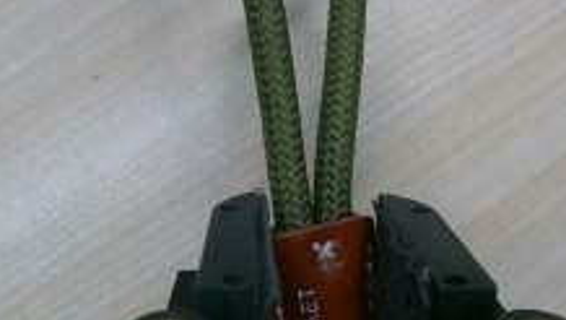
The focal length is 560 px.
camera to the keychain @ (320, 318) distance pls
1) 45mm 2) 22mm 3) 91mm
3
Of the spot at pixel (245, 160) and the spot at pixel (206, 316), which one is farther from the camera?
1) the spot at pixel (206, 316) 2) the spot at pixel (245, 160)
2
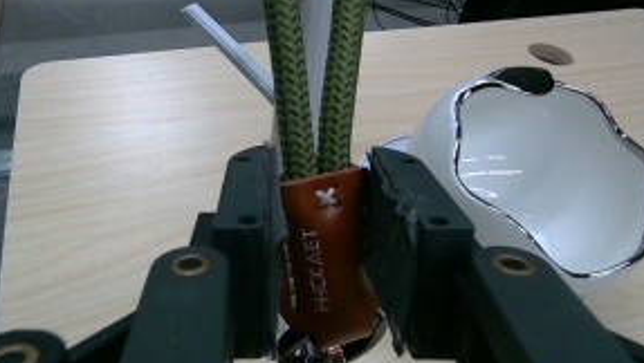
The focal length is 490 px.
camera to the spot at pixel (378, 178) distance pls
1) 13mm 2) 95mm 3) 25mm 4) 49mm
2
Of the spot at pixel (640, 205) and the spot at pixel (252, 193), which one is farther from the camera?
1) the spot at pixel (252, 193) 2) the spot at pixel (640, 205)
2
